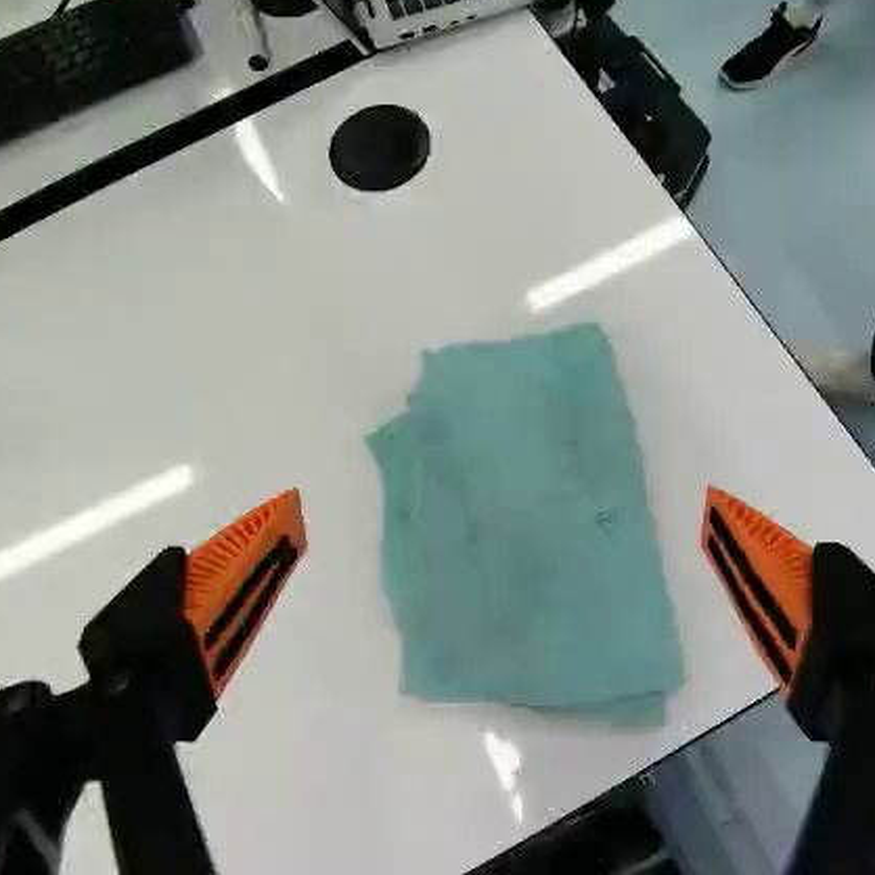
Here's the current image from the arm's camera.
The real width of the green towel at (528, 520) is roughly 7 inches.
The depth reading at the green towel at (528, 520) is 13 inches.
